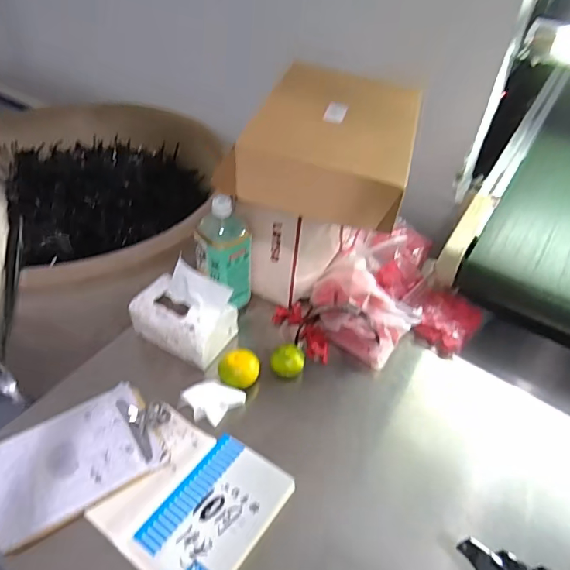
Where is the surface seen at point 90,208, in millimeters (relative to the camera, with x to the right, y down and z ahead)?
(-475, -186, 1106)

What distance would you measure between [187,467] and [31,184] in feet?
3.12

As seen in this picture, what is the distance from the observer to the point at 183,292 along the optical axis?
711 millimetres

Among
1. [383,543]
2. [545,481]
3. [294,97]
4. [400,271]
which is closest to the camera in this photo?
[383,543]

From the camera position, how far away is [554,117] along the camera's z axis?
1013mm

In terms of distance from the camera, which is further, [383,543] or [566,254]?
[566,254]

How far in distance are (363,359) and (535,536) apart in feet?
1.08

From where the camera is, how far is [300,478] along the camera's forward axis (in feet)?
2.12

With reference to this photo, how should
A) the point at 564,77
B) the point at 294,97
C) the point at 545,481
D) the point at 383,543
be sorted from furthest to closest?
the point at 564,77, the point at 294,97, the point at 545,481, the point at 383,543

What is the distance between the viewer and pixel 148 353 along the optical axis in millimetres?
772

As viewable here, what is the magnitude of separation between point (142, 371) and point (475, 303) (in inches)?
23.75

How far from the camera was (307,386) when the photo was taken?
0.75 meters

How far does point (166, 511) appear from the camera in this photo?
57.5 centimetres

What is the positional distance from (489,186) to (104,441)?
2.735ft

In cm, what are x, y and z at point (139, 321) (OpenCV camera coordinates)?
(-23.9, 5.9, 74.6)

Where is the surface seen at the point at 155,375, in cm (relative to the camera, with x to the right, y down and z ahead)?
(-21.8, 15.3, 76.2)

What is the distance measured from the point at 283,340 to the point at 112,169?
2.506 ft

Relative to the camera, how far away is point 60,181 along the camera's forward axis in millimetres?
1186

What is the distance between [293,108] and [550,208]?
0.53 meters

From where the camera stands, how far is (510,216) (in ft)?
2.82

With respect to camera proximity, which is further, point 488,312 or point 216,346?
point 488,312

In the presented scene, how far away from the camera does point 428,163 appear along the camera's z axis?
109.4 cm
